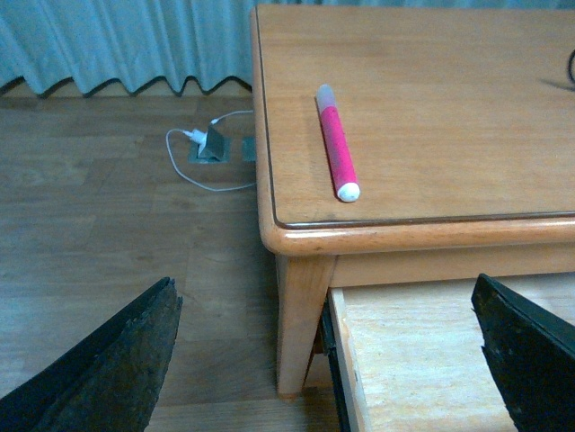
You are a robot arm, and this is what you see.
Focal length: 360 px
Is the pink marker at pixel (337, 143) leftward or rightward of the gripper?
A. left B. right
B

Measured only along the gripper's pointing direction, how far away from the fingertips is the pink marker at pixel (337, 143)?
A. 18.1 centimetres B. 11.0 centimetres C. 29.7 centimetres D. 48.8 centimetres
A

